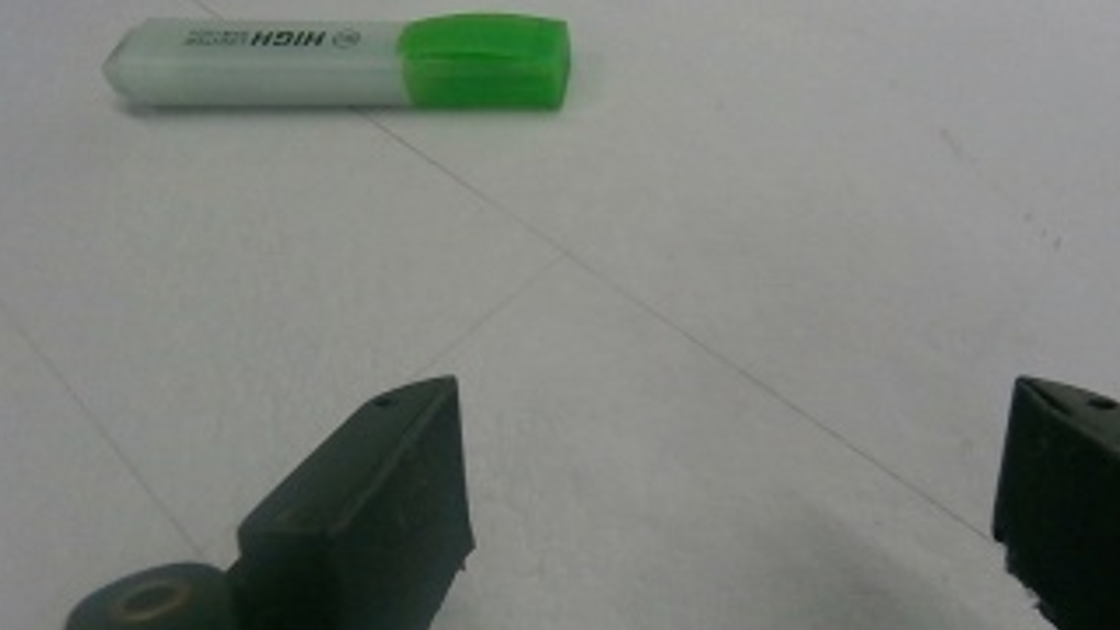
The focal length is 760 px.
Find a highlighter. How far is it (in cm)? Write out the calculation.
Position in the image: (456, 61)
Opposite edges: (106, 61), (568, 61)
Span in pixels = 568 - 106 = 462 px
Physical span ~ 12.0 cm
Depth = focal length * physical span / span in pixels = 760 * 12.0 / 462 = 19.7 cm
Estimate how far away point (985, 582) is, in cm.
13.0
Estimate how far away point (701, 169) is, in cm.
18.6
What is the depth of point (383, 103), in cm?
19.8
